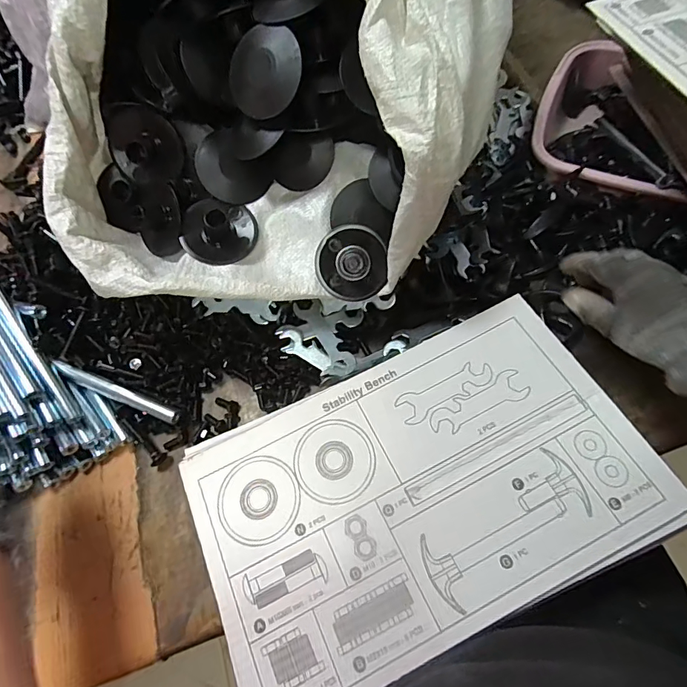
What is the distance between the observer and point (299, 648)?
1.077 ft

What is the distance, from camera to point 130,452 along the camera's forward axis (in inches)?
17.75

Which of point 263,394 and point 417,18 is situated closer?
point 417,18

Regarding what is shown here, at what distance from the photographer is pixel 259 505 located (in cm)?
37.8

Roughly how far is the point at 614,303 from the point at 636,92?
0.317 m

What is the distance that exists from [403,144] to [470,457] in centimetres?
25.9

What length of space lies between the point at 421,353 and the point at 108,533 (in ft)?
1.151

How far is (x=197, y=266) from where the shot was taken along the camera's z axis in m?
0.395

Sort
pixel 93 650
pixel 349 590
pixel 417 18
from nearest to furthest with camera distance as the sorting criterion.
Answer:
pixel 417 18
pixel 349 590
pixel 93 650

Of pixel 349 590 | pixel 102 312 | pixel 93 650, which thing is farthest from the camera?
pixel 102 312

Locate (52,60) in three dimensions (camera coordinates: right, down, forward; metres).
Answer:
(-0.249, -0.242, 0.372)

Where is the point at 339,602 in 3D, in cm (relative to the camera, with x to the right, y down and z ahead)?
(-0.3, 20.2, 33.8)

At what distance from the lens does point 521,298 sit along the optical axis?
43.7 centimetres

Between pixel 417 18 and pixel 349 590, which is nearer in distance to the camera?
pixel 417 18

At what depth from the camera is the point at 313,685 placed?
317mm

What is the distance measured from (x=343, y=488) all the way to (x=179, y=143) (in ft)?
1.182

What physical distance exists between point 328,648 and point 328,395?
0.661 feet

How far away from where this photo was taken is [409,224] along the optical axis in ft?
1.161

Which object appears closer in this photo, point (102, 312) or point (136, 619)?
point (136, 619)

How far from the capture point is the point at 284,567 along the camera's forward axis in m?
0.355

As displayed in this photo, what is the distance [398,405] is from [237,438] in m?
0.156

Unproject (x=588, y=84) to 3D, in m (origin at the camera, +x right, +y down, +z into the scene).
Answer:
(0.343, -0.361, 0.607)

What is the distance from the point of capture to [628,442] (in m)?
0.363
